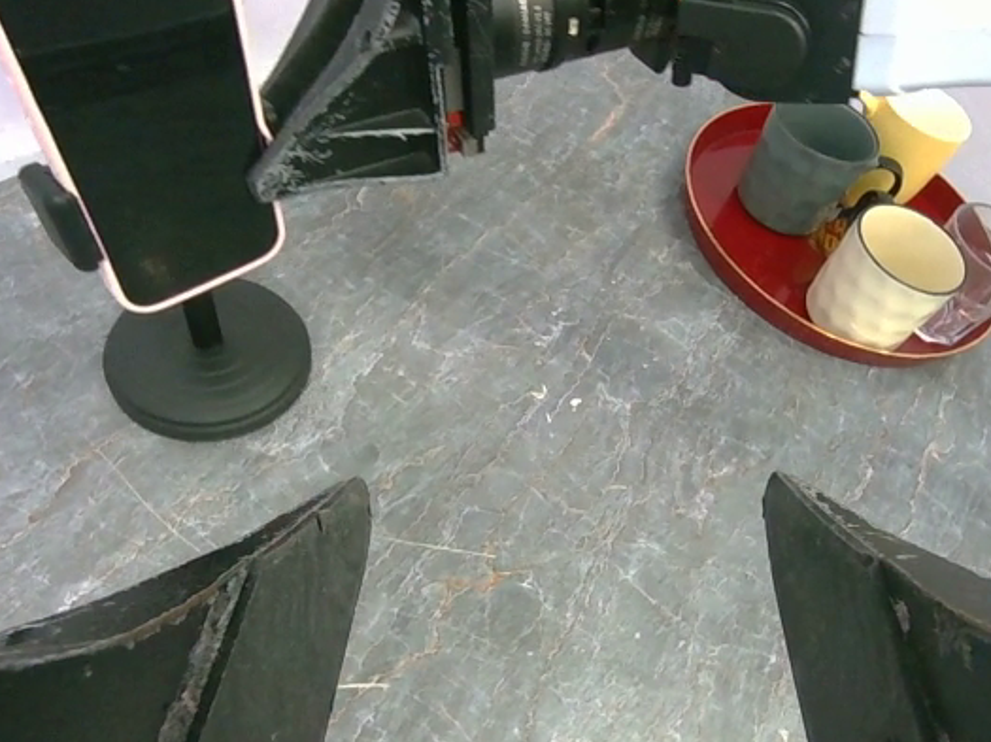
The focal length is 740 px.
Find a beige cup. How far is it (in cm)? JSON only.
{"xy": [893, 270], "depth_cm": 51.4}
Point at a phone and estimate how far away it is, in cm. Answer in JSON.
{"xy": [121, 38], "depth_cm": 23.6}
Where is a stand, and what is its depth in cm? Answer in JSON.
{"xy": [201, 371], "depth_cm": 41.7}
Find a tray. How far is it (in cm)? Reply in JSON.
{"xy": [767, 267], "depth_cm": 60.9}
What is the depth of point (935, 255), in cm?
53.4
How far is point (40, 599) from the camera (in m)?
0.35
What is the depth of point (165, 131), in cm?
26.6
